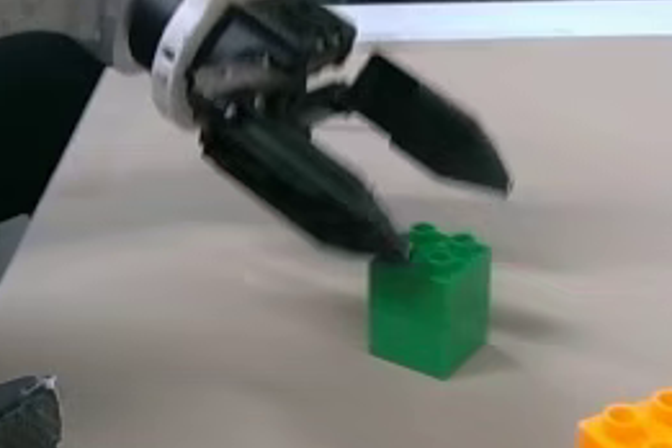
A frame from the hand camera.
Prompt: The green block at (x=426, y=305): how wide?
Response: 3.7 centimetres

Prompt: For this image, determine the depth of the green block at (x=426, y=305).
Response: 31.5 centimetres

